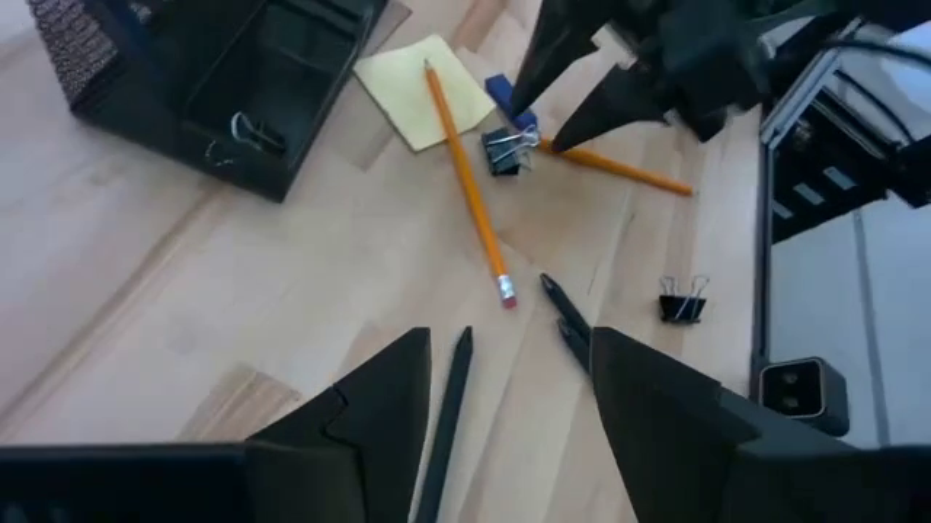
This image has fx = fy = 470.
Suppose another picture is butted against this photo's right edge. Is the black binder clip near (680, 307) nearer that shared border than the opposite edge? Yes
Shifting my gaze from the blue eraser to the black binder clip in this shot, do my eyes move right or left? Right
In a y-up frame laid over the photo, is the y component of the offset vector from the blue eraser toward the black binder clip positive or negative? Negative
